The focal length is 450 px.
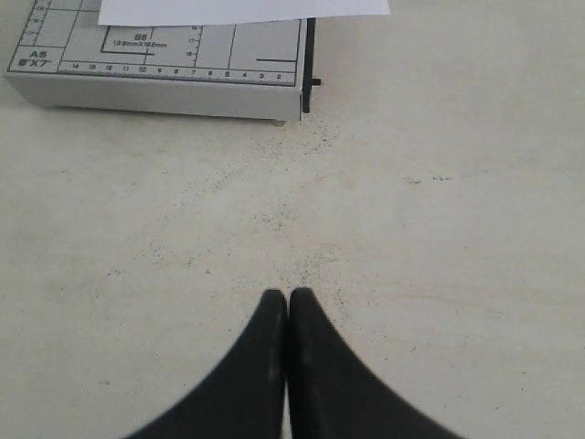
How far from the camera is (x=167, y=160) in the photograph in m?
0.29

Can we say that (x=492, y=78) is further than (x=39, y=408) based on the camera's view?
Yes

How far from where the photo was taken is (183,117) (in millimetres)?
300

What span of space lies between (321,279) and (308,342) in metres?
0.17

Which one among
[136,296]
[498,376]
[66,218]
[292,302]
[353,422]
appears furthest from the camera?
[66,218]

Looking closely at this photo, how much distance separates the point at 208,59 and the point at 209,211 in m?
0.09

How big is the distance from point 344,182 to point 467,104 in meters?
0.10

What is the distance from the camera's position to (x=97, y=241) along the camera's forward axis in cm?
26.6

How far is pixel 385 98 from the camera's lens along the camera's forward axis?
0.30 m

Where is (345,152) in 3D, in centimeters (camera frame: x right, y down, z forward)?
(3.5, -3.0, 28.5)

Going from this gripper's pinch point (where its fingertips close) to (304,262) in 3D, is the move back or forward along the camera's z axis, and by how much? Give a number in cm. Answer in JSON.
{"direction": "forward", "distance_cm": 13.7}

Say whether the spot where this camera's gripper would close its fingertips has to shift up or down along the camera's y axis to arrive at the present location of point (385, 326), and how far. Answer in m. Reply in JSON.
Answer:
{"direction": "down", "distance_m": 0.036}

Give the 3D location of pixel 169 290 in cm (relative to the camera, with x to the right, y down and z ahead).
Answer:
(-6.8, 5.1, 25.3)

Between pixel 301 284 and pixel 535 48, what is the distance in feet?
0.76

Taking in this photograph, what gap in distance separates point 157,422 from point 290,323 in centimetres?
3.9

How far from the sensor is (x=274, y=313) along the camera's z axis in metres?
0.10

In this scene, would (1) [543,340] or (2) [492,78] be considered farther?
(2) [492,78]

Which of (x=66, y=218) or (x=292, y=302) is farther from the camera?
(x=66, y=218)

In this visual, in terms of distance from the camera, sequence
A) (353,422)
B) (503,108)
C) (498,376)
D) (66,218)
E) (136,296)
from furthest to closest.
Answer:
(503,108) > (66,218) > (136,296) > (498,376) > (353,422)

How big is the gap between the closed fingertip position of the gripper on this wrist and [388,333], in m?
0.14

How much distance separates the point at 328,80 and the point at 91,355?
22.0cm

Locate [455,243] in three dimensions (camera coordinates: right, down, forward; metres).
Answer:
(0.094, 0.025, 0.258)

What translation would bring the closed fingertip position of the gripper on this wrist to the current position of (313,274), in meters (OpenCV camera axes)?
(0.013, 0.010, 0.133)

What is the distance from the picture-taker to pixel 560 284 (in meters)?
0.25

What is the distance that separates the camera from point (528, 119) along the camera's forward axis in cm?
29.0

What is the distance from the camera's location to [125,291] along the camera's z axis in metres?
0.25

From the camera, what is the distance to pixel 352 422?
0.06 meters
